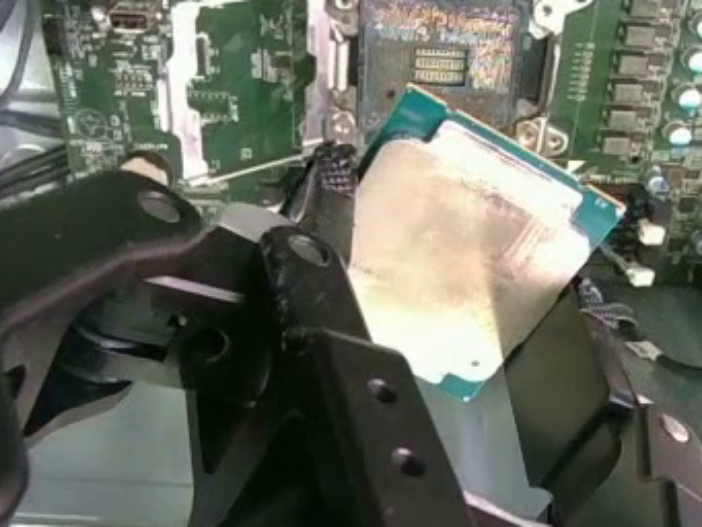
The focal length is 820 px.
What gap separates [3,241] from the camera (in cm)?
8.6

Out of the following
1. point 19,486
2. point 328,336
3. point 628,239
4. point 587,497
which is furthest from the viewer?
point 628,239

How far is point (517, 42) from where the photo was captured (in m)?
0.290

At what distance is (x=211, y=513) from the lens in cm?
10.0

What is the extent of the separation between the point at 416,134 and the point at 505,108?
17.9 cm

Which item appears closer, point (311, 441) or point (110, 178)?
point (311, 441)

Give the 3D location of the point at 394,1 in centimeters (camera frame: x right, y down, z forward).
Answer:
(1.5, -9.0, 28.6)

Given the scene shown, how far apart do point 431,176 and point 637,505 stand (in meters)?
0.063

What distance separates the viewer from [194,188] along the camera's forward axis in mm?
334

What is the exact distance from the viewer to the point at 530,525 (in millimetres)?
88

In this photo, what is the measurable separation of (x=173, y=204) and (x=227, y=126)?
219 millimetres

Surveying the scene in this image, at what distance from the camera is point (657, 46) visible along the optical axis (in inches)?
11.42

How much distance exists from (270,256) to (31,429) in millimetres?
36

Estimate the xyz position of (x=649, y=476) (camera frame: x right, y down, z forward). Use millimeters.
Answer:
(38, 27, 101)

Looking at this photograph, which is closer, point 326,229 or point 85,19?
point 326,229

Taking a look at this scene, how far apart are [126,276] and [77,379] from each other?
16 millimetres

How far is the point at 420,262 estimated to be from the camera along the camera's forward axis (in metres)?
0.145

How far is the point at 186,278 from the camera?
0.104 meters

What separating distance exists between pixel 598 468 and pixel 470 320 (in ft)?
0.139

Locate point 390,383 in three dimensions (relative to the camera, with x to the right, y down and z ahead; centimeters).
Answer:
(0.4, 1.3, 8.8)

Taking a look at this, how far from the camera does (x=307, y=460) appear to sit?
84 mm

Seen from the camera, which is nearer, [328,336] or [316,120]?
[328,336]

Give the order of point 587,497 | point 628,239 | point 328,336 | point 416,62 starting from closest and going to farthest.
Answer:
point 328,336 < point 587,497 < point 416,62 < point 628,239
